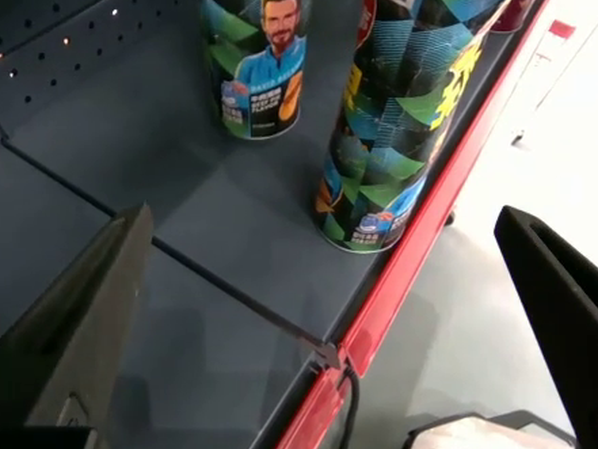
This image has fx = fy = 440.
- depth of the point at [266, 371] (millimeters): 262
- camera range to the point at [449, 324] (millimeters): 1296
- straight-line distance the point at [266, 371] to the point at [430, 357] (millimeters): 1077
